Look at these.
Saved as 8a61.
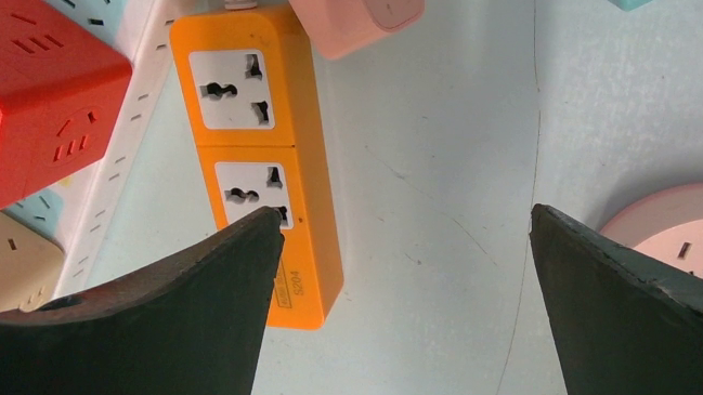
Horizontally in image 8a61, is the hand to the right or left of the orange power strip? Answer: Right.
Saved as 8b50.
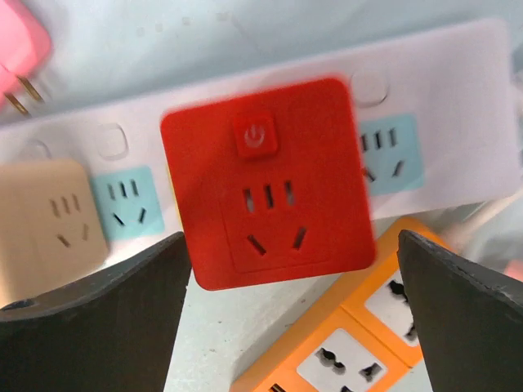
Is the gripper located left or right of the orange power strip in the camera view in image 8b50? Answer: Left.
